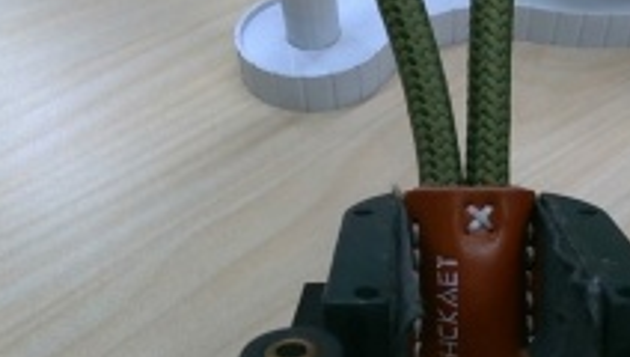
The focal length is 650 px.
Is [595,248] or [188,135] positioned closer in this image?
[595,248]

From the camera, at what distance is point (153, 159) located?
22.6cm

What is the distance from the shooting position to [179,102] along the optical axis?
0.245 meters

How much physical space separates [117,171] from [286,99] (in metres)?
0.061

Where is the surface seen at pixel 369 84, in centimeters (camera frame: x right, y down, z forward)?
(2.1, -3.4, 23.5)

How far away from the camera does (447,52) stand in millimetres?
252

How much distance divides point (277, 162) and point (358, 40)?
0.056 metres

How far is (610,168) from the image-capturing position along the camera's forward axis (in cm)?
20.3

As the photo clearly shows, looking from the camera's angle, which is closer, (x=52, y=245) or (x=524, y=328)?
(x=524, y=328)

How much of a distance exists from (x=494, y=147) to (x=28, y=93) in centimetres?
20.9

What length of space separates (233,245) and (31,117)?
0.322 ft

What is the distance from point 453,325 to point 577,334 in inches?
0.79

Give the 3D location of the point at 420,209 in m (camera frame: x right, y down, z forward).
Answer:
(0.016, 0.005, 0.093)

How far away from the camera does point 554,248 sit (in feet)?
0.274

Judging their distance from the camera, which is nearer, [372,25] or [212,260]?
[212,260]

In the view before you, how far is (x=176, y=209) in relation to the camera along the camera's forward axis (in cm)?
20.9

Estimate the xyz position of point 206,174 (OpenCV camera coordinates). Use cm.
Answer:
(-3.4, -0.1, 21.8)

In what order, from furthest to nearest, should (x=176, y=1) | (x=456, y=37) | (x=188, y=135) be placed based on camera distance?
(x=176, y=1), (x=456, y=37), (x=188, y=135)

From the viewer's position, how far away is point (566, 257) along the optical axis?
0.264ft

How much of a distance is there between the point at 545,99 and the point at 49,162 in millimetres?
172

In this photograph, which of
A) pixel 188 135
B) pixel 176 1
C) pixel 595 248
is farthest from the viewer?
pixel 176 1

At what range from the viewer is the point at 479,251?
90mm

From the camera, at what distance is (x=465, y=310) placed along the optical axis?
0.090 metres
